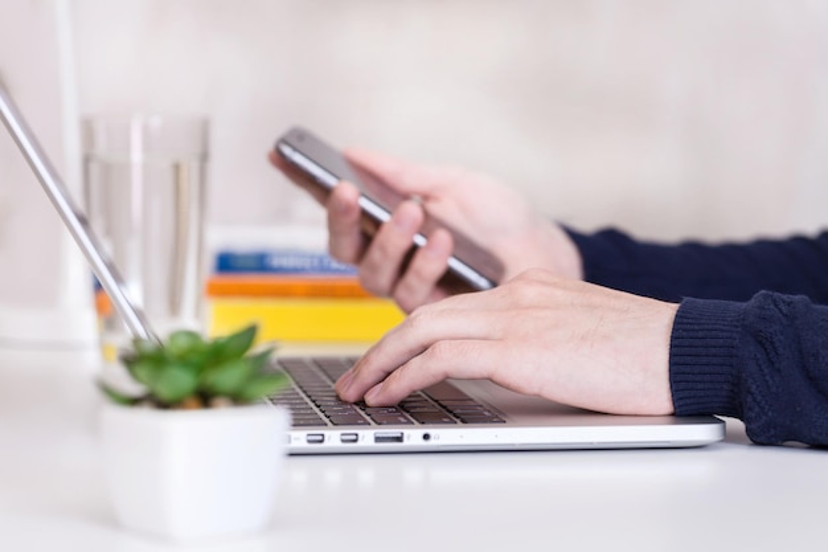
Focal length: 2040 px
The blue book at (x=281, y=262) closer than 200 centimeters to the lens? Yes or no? yes
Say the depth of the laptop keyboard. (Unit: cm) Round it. In this image, the depth of the laptop keyboard is roughly 82 centimeters.
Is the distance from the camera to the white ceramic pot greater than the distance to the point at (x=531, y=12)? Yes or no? no
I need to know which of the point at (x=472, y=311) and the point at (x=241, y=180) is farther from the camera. Of the point at (x=472, y=311) and the point at (x=241, y=180), the one with the larger depth is the point at (x=241, y=180).
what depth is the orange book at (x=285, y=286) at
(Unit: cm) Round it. From where the picture was taken, the orange book at (x=285, y=286) is about 119 centimeters away.
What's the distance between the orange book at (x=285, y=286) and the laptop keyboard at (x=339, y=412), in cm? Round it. The distance from the orange book at (x=285, y=286) to the laptop keyboard at (x=339, y=412) is 37 centimeters.
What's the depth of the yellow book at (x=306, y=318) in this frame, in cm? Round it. The camera depth at the yellow book at (x=306, y=318) is 119 centimeters.
